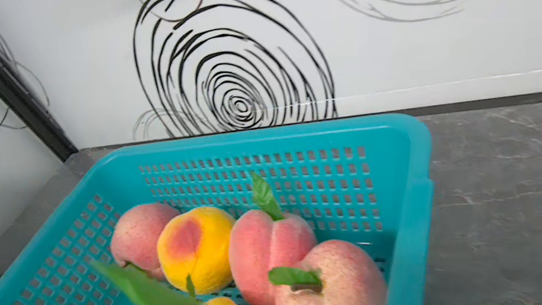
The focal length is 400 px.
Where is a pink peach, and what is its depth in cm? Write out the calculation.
Pixel: (268, 244)
Opposite edges: (239, 289), (288, 213)
Size in pixels = sqrt((288 - 239)**2 + (289 - 213)**2) = 90 px
True size ~ 6.7 cm
Depth = focal length * true size / size in pixels = 400 * 6.7 / 90 = 29.8 cm
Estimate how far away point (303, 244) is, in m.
0.306
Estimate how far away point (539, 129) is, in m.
0.360
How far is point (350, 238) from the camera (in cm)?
35.5
